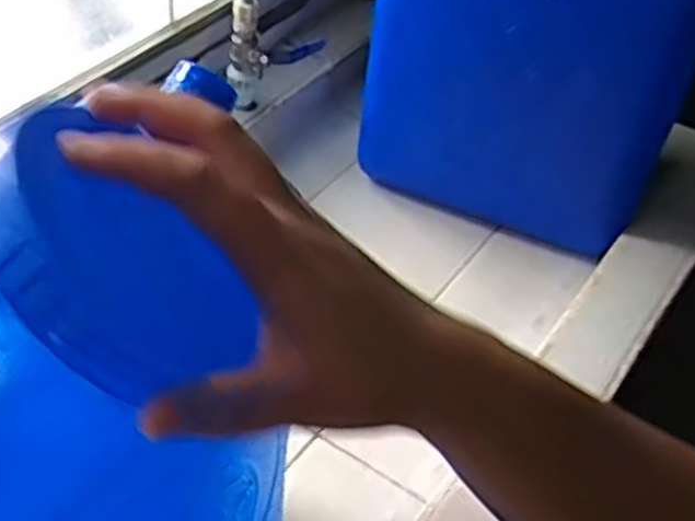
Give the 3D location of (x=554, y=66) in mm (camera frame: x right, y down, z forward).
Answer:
(207, -196, 911)

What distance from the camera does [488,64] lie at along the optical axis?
3.059ft

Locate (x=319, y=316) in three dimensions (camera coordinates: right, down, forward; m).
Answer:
(-0.010, 0.019, 0.280)

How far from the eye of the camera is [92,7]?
6.930ft

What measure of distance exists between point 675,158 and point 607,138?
11.4cm

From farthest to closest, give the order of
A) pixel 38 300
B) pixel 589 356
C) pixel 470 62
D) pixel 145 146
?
pixel 470 62, pixel 589 356, pixel 145 146, pixel 38 300

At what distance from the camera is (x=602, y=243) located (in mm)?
1035

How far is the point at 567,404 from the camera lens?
1.079 feet

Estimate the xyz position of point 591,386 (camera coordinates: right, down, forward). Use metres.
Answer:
(0.223, 0.119, 0.809)

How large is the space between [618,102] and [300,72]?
0.395m

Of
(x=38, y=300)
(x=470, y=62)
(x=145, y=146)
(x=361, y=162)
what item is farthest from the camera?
(x=361, y=162)

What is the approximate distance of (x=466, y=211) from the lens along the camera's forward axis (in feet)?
3.422

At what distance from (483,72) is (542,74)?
0.062 meters

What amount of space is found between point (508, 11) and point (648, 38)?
137mm

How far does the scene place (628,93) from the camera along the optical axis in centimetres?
93.5

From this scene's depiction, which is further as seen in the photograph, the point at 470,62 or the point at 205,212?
the point at 470,62

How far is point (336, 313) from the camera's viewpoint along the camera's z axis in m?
0.284

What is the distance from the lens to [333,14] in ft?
4.296

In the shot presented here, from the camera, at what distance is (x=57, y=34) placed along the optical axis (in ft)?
7.099

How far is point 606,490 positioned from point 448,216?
0.725 m

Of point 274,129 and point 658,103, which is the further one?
point 274,129

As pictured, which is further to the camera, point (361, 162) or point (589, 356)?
point (361, 162)

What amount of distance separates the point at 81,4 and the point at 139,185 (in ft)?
6.676
